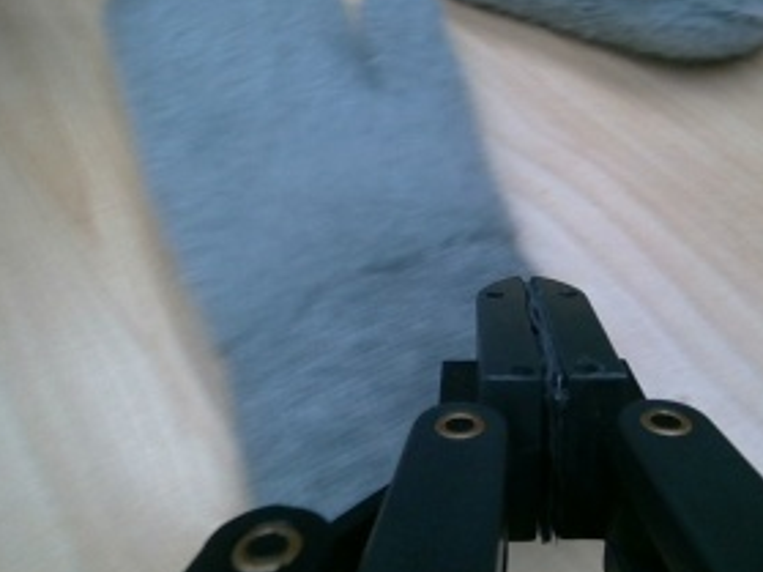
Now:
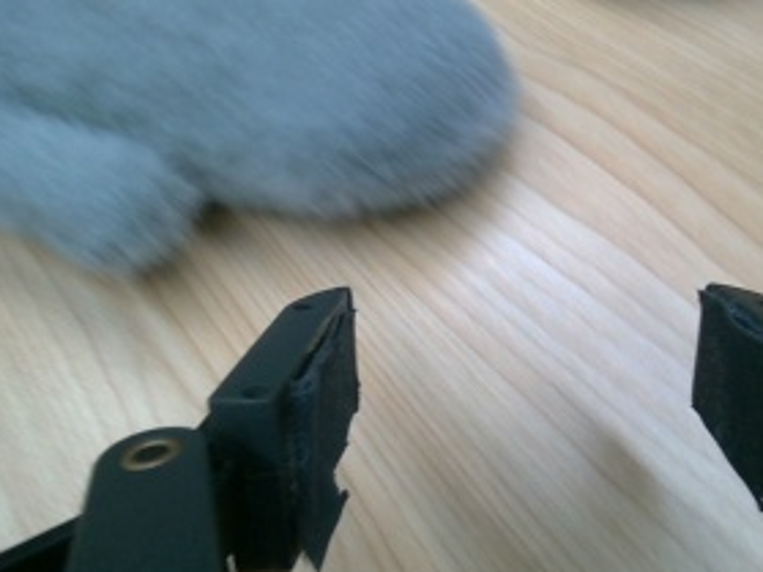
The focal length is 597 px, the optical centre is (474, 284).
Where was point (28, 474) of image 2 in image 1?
[80, 516]
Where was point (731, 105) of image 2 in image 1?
[723, 203]
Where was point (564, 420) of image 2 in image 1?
hidden
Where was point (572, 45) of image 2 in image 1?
[581, 132]
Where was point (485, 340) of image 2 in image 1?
hidden
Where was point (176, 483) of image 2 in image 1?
on the gripper
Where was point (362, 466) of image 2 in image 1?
hidden
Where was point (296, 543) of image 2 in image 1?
on the gripper
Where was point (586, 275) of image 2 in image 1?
hidden
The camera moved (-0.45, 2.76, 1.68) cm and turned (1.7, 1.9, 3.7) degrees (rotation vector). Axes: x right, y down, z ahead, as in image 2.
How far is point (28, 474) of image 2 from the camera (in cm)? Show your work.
Match in image 1: (80, 516)
Lens distortion: small
Corrected for the turn = (80, 516) rotated by (-1.7, -1.9, -3.7) degrees = (63, 569)
Disparity in y = 569 − 474 = 95 px
Pixels from centre = 569 − 284 = 285 px
Depth = (focal length × move down − pixels from centre × move ahead) ÷ disparity = (597 × 2.76 − 285 × 1.68) ÷ 95 = (1647.72 − 478.8) ÷ 95 = 1168.92 ÷ 95 = 12.3 cm
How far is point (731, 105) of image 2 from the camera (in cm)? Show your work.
Match in image 1: (723, 203)
Lens distortion: small
Corrected for the turn = (723, 203) rotated by (-1.7, -1.9, -3.7) degrees = (694, 207)
Disparity in y = 207 − 105 = 102 px
Pixels from centre = 207 − 284 = -77 px
Depth = (focal length × move down − pixels from centre × move ahead) ÷ disparity = (597 × 2.76 − (-77) × 1.68) ÷ 102 = (1647.72 − (-129.36)) ÷ 102 = 1777.08 ÷ 102 = 17.4 cm
